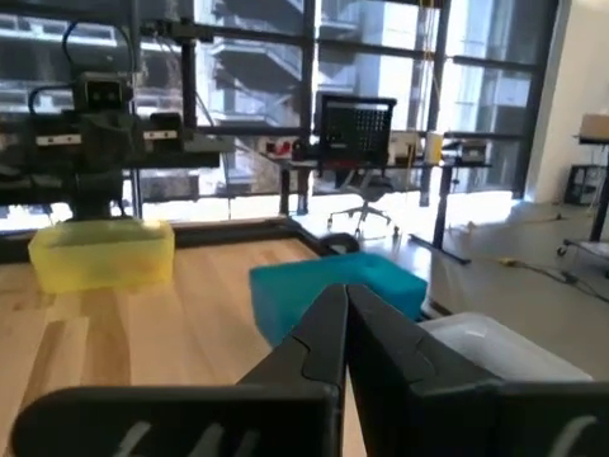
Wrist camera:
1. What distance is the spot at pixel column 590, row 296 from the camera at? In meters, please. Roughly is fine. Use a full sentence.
The spot at pixel column 590, row 296 lies at roughly 2.7 m from the camera.
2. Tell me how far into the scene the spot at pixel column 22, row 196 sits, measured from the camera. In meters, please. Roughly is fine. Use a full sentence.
From the look of it, the spot at pixel column 22, row 196 is 0.9 m from the camera.
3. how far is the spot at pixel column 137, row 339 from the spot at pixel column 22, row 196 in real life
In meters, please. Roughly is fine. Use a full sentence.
From the spot at pixel column 22, row 196 to the spot at pixel column 137, row 339 it is 0.7 m.
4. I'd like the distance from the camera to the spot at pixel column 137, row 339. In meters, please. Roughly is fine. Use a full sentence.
The estimated depth of the spot at pixel column 137, row 339 from the camera is 0.5 m.
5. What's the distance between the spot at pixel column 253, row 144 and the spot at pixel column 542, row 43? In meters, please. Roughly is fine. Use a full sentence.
distance from the spot at pixel column 253, row 144 to the spot at pixel column 542, row 43 is roughly 3.7 m
